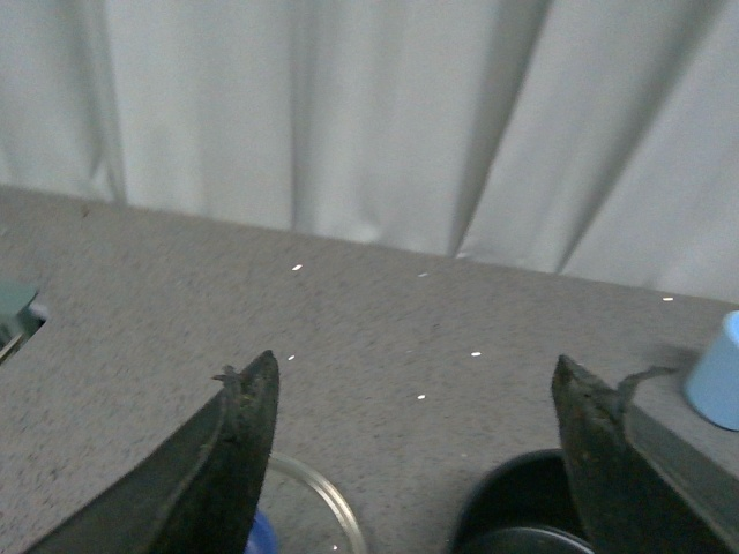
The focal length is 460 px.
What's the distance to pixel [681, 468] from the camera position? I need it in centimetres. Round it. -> 7 centimetres
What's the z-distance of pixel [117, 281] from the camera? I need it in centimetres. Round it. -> 45 centimetres
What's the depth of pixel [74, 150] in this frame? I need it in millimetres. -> 513 millimetres
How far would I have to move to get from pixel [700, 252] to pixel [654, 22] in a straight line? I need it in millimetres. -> 257 millimetres
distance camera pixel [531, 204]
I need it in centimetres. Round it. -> 49 centimetres
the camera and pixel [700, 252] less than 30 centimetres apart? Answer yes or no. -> no
